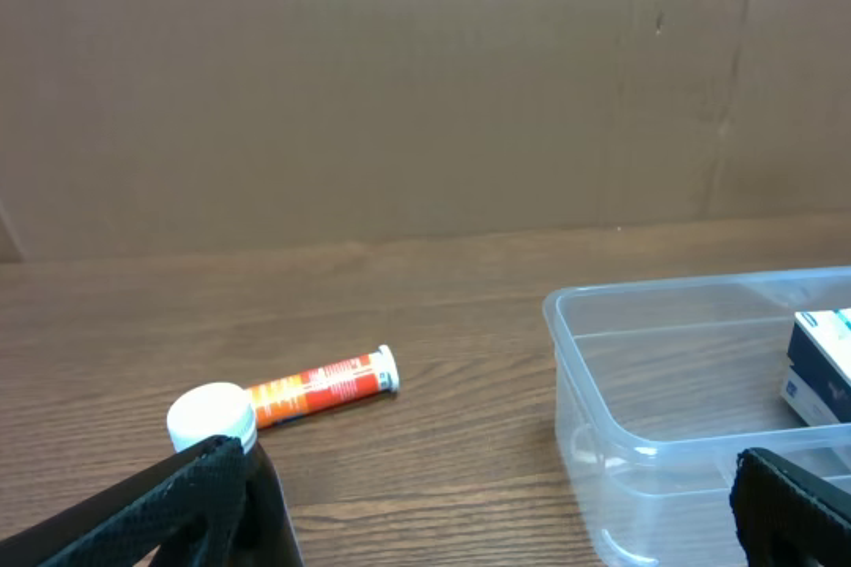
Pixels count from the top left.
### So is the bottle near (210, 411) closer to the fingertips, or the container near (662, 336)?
I'd say the bottle.

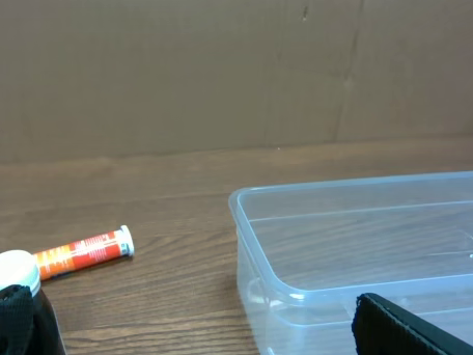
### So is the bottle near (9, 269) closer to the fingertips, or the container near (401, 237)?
I'd say the bottle.

